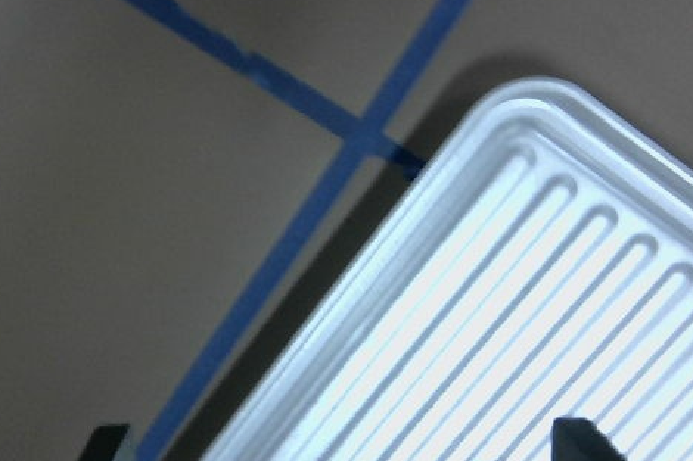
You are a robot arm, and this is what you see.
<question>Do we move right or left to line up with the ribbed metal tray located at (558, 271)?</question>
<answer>right</answer>
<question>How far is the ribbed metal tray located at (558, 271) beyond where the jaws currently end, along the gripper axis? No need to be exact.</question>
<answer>10 cm</answer>
